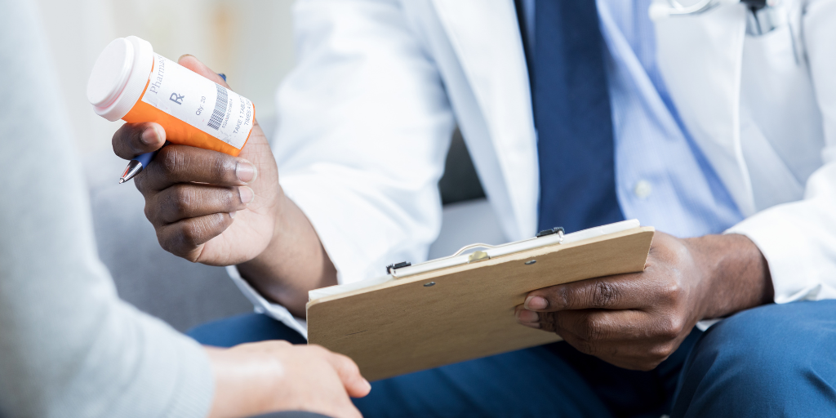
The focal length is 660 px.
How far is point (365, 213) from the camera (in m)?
0.613
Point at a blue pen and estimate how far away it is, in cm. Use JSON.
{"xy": [144, 158], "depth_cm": 40.2}
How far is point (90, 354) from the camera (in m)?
0.244
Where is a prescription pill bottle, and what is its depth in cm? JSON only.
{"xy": [167, 98], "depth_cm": 36.7}
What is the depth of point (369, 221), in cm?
61.5
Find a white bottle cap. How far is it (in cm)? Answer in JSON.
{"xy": [119, 77], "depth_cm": 34.8}
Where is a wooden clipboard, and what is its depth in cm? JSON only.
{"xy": [462, 304], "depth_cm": 41.5}
